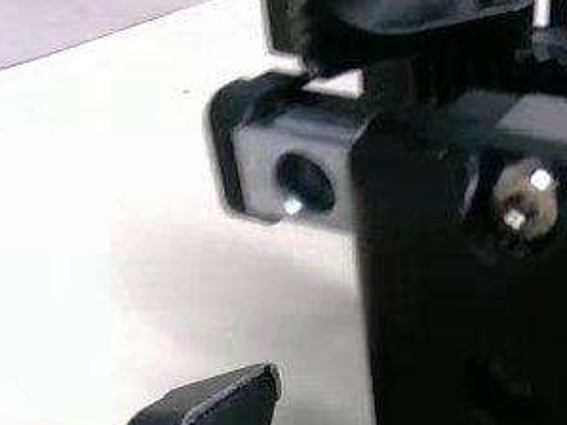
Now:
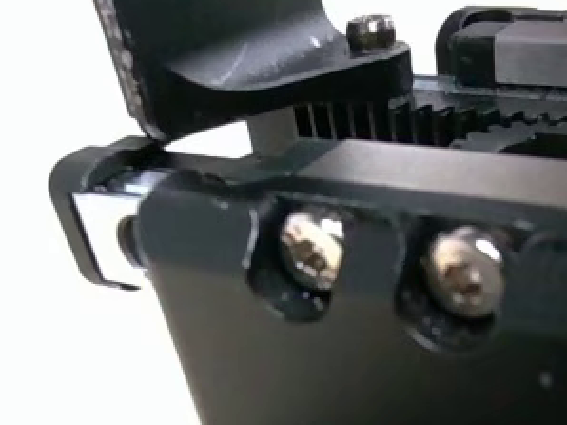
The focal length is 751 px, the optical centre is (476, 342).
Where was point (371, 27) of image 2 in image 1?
out of view
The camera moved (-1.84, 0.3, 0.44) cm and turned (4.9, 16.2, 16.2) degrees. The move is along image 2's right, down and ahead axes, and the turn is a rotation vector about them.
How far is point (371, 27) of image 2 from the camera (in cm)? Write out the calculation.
Same point in image 1: out of view, so can't triangulate
Estimated depth ≈ 7.3 cm
